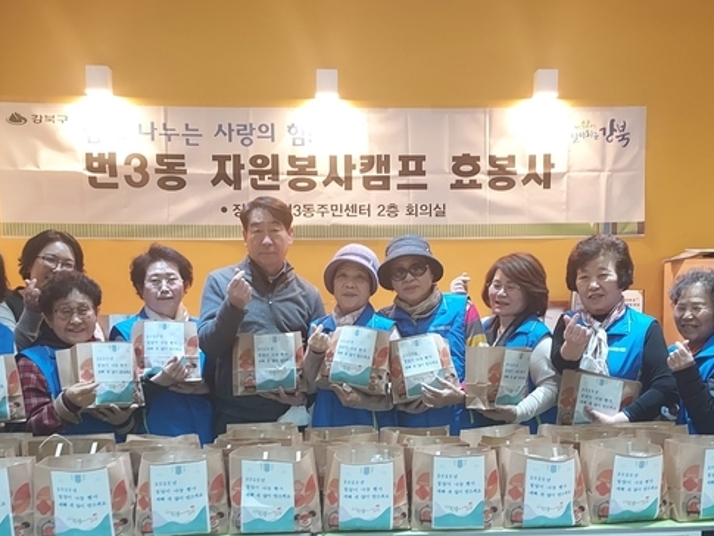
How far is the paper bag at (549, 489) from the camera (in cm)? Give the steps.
Opposite edges: (544, 440), (544, 527)
Real size ≈ 26.0 cm
Apparent size = 527 - 440 = 87 px
Focal length ≈ 810 px
Distance from the camera = focal length * real size / apparent size = 810 * 26.0 / 87 = 242.1 cm
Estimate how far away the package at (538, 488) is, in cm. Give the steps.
Opposite edges: (543, 439), (543, 527)
Real size ≈ 26.2 cm
Apparent size = 527 - 439 = 88 px
Distance from the camera = focal length * real size / apparent size = 810 * 26.2 / 88 = 241.2 cm
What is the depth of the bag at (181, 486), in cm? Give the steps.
Opposite edges: (135, 493), (227, 493)
Real size ≈ 26.5 cm
Apparent size = 227 - 135 = 92 px
Distance from the camera = focal length * real size / apparent size = 810 * 26.5 / 92 = 233.3 cm
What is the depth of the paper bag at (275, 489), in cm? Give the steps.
Opposite edges: (229, 489), (319, 489)
Real size ≈ 25.9 cm
Apparent size = 319 - 229 = 90 px
Distance from the camera = focal length * real size / apparent size = 810 * 25.9 / 90 = 233.1 cm
